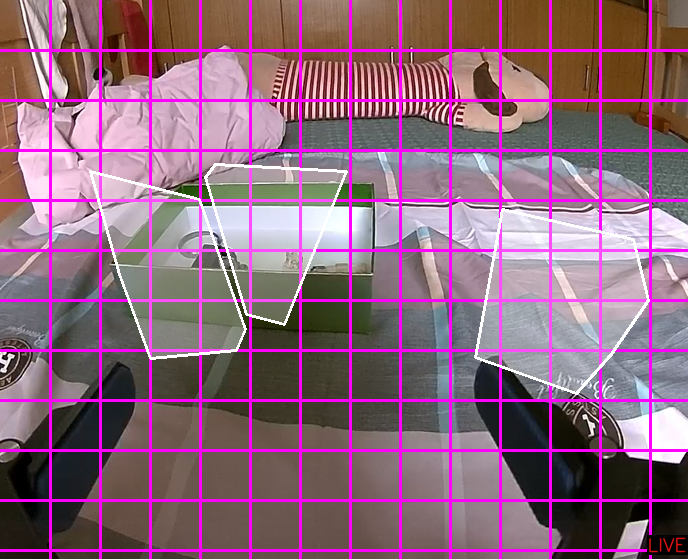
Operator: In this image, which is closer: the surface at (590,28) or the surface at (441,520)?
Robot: Of the surface at (590,28) and the surface at (441,520), the camera is closer to the surface at (441,520).
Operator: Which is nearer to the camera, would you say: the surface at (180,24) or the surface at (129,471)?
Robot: Measured from the camera, the closer of the surface at (180,24) and the surface at (129,471) is the surface at (129,471).
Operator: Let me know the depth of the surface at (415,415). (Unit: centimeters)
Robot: In camera coordinates, the surface at (415,415) has a depth of 32.3cm.
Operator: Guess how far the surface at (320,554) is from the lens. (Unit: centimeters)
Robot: The surface at (320,554) appears at a camera distance of 22.8cm.
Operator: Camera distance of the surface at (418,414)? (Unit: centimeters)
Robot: From where the picture was taken, the surface at (418,414) is about 32.3cm away.
